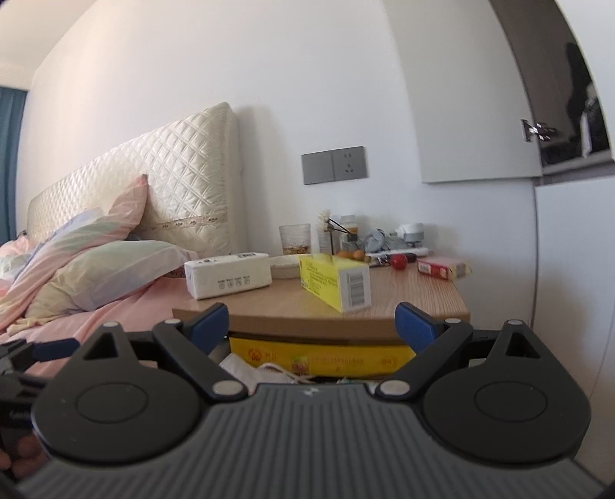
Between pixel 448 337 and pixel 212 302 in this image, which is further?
pixel 212 302

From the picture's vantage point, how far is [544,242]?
558mm

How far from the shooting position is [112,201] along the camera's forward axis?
2.428 feet

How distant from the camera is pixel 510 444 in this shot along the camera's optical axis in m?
0.032

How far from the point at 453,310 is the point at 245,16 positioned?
3.521 feet

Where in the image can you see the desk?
[419, 297]

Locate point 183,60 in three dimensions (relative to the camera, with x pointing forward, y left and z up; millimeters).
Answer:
(856, 492, 682)

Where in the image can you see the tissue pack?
(226, 274)

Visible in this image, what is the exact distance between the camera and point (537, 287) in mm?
598

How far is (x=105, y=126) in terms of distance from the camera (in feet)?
3.305

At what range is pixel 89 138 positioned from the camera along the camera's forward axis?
1054 millimetres

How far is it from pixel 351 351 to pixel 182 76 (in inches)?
41.60

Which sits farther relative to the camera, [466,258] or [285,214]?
[285,214]

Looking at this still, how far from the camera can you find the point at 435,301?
0.311 m

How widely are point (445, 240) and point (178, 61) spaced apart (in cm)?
111.6

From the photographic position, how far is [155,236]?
0.764 metres

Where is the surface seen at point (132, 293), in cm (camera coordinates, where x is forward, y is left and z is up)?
(48.5, 36.0, -11.2)

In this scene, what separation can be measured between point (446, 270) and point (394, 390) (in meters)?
0.375

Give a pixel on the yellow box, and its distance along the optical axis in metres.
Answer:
(334, 282), 0.323 metres

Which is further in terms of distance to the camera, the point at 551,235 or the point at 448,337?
the point at 551,235
